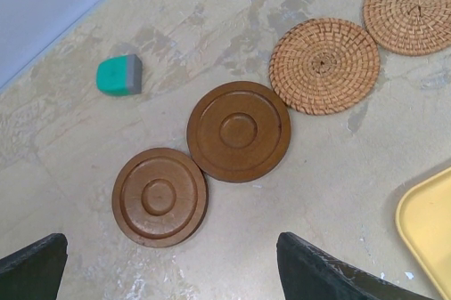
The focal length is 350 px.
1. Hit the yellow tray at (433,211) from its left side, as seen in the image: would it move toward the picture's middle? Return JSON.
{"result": "no"}
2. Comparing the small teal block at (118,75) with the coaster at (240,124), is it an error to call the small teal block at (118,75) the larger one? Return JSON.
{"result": "yes"}
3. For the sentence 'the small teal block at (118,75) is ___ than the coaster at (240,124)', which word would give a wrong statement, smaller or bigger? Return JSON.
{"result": "bigger"}
